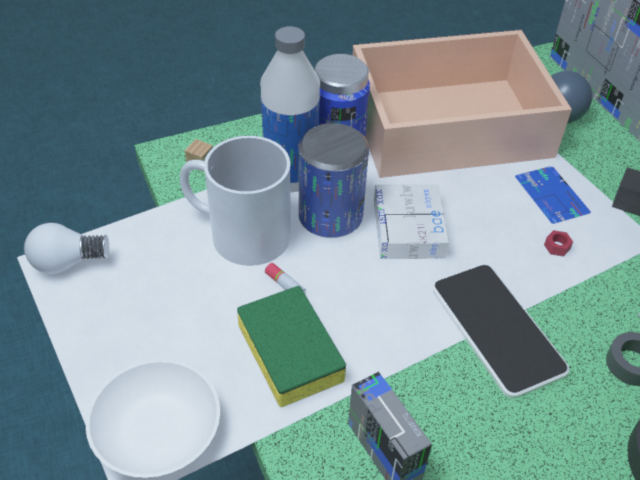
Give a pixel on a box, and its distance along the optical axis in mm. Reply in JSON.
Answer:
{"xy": [387, 430], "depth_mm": 649}

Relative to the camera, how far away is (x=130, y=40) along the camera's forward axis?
2453 mm

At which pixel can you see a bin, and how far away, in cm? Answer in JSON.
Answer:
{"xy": [458, 91], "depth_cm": 106.5}

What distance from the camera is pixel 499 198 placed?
0.933m

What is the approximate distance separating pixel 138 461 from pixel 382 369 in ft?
0.795

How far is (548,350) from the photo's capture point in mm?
779

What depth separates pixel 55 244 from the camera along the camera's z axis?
31.74 inches

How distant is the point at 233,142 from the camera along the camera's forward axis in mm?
830

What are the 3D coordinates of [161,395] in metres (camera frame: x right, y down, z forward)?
(-0.148, 0.145, 0.738)

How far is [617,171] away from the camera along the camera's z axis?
0.970 meters

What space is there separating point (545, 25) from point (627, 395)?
204.0cm

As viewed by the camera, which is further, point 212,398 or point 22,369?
point 22,369

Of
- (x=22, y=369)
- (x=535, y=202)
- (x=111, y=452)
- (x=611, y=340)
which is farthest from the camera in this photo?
(x=22, y=369)

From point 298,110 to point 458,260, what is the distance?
23.8 cm

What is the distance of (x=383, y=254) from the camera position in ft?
2.816

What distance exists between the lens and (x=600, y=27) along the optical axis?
1.014 metres

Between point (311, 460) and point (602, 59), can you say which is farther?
point (602, 59)

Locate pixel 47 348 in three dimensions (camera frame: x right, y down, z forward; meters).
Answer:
(-0.579, 0.231, 1.683)

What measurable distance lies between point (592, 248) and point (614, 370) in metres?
0.165
